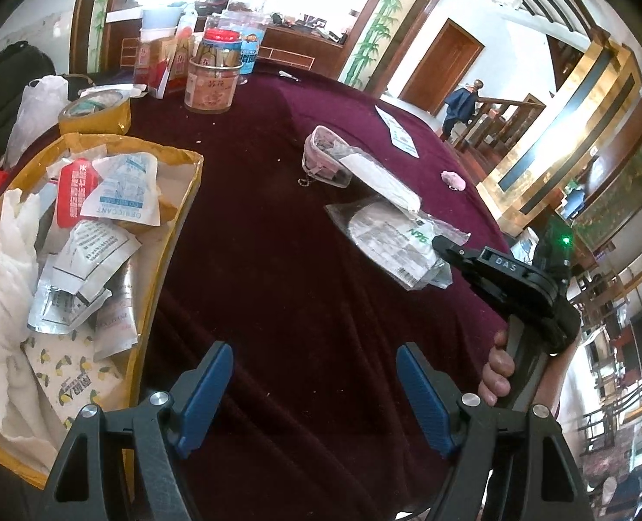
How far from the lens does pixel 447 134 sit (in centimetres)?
280.9

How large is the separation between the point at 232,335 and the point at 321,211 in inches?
6.81

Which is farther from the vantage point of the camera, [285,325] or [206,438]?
[285,325]

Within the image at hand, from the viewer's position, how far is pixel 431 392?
7.6 centimetres

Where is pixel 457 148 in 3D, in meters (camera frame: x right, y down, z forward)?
(1.712, -1.421, 2.830)

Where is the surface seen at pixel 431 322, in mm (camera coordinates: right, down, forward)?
(119, 65, 263)

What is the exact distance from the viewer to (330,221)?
0.954 ft

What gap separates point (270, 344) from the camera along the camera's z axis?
0.612ft

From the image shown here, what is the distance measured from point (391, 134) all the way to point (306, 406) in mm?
580

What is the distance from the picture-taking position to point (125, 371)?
0.113 m

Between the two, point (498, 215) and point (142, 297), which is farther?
point (498, 215)

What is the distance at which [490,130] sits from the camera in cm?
270.2

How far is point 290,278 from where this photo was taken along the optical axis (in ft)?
0.748

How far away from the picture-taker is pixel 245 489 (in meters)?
0.117

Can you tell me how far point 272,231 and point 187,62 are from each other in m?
0.350

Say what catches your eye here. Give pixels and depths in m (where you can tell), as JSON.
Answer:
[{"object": "maroon cloth", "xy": [275, 278], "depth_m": 0.222}, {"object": "yellow tray", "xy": [180, 217], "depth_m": 0.185}, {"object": "mask packet", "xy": [395, 243], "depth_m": 0.293}, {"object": "white pouch", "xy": [384, 180], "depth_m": 0.332}, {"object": "clear case", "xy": [323, 159]}]

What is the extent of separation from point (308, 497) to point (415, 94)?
16.590 feet

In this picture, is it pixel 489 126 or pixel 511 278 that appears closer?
pixel 511 278
